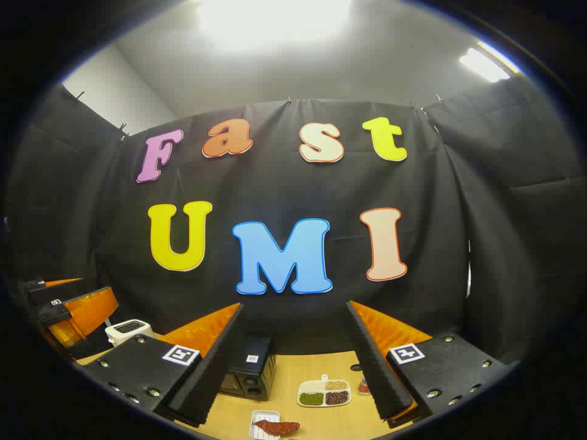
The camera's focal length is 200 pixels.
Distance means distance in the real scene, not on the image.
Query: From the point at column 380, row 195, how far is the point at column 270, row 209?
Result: ~42.2 cm
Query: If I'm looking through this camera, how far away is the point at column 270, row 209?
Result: ~69.8 cm
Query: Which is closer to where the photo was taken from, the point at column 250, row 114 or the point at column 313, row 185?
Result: The point at column 313, row 185
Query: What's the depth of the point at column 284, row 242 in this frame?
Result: ~67.3 cm
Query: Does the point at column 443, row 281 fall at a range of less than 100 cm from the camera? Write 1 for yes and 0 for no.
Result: 1
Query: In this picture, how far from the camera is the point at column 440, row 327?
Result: ~53.9 cm
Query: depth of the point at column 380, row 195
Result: ~69.8 cm
